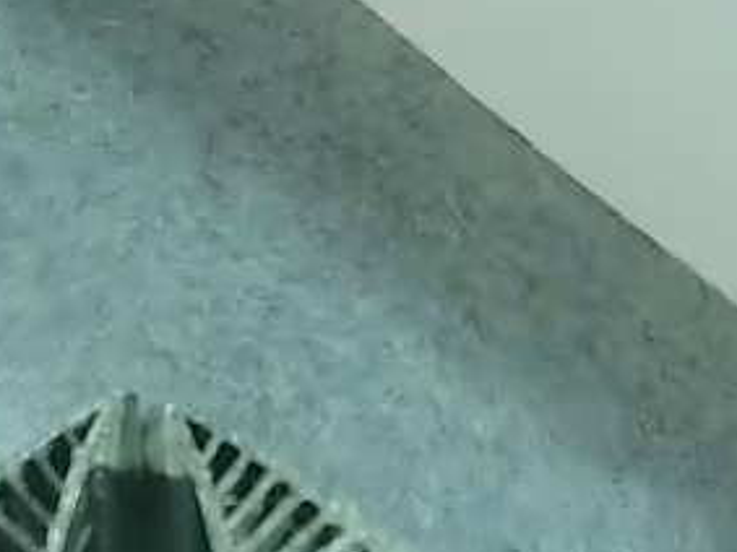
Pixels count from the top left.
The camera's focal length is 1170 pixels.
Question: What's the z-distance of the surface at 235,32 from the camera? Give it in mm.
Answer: 426 millimetres

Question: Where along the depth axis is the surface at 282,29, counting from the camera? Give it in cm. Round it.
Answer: 44 centimetres

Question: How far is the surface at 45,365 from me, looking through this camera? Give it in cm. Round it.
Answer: 32 centimetres

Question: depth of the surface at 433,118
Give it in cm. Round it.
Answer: 45 centimetres

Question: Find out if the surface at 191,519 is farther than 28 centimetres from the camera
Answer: No

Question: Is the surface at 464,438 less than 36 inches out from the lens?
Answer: Yes

